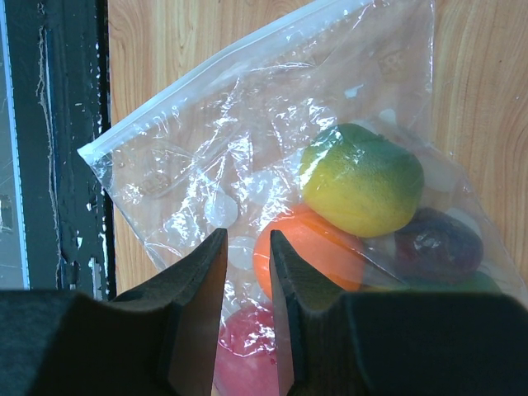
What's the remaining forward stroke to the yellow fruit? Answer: 1.3 inches.
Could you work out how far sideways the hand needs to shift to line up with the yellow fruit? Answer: 2.3 inches right.
